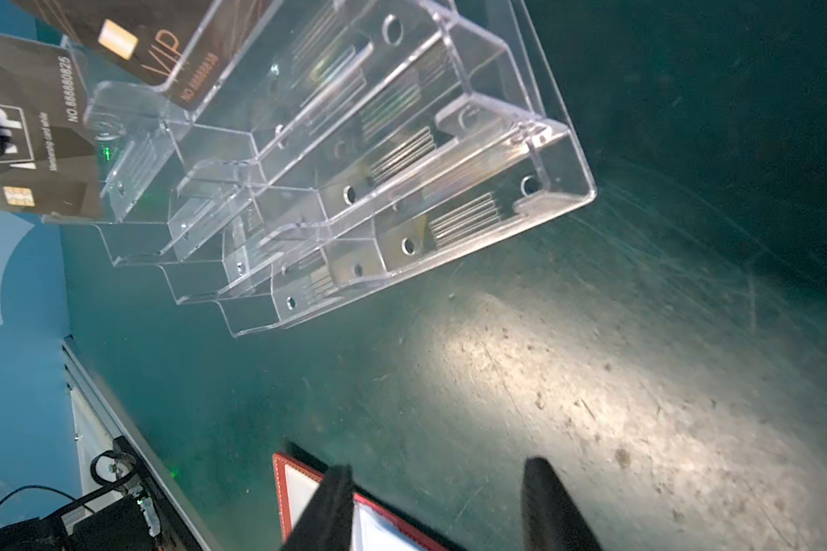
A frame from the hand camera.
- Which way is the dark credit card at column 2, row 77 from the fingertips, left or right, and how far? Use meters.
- Left: 0.142 m.
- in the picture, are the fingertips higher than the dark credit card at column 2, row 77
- No.
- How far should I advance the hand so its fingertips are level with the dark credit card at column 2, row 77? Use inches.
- 3.8 in.
